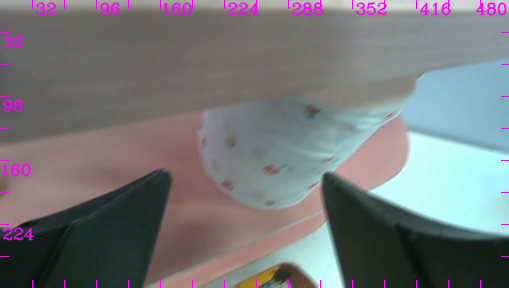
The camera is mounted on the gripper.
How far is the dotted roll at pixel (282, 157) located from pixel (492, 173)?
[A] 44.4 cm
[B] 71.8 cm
[B] 71.8 cm
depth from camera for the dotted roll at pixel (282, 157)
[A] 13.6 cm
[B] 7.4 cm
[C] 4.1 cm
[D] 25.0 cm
[A] 13.6 cm
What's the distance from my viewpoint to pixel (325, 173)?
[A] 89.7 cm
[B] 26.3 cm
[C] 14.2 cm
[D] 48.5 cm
[C] 14.2 cm
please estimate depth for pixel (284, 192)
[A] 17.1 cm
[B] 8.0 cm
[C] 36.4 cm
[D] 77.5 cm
[A] 17.1 cm
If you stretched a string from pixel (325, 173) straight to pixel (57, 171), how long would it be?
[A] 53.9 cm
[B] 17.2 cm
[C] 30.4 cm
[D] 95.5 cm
[B] 17.2 cm
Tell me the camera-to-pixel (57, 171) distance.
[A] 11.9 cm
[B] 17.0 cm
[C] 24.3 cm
[B] 17.0 cm
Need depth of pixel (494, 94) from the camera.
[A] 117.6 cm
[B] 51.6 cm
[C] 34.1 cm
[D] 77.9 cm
[B] 51.6 cm
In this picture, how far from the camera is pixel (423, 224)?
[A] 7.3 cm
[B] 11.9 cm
[A] 7.3 cm
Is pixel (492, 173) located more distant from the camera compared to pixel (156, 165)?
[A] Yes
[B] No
[A] Yes
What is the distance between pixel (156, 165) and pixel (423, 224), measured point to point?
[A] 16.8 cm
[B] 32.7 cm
[A] 16.8 cm
